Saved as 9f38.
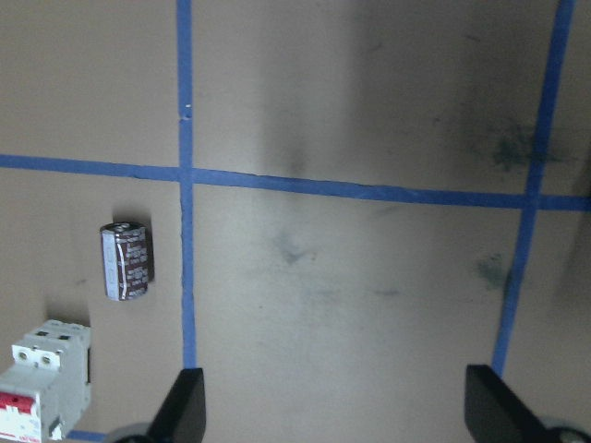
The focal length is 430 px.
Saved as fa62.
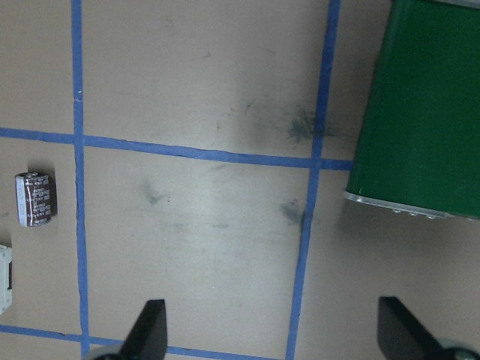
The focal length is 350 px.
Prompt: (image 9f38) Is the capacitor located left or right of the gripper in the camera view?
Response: left

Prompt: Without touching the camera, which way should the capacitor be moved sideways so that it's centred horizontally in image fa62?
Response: right

